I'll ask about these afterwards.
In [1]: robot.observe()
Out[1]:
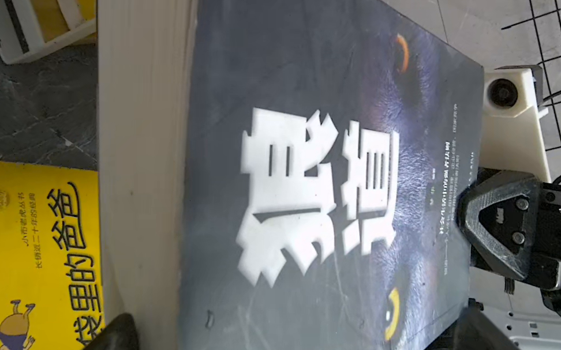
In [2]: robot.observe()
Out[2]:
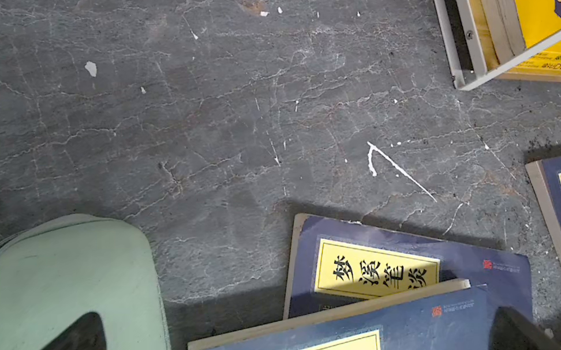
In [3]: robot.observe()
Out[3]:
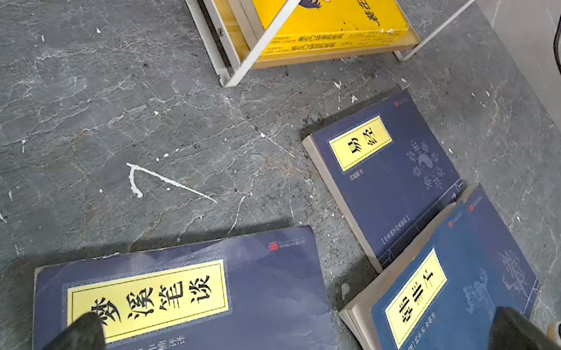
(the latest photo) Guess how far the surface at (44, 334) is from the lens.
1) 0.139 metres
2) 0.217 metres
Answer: 2
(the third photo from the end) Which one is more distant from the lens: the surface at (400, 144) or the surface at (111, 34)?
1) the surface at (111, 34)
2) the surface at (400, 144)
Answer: 2
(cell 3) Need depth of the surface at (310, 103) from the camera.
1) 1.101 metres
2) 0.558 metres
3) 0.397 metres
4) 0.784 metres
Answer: 3
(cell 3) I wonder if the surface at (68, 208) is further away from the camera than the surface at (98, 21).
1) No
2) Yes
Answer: 1
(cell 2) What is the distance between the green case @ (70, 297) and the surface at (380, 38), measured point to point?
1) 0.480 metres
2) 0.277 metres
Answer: 2
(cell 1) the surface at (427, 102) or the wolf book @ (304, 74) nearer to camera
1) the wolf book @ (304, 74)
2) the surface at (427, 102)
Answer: 1
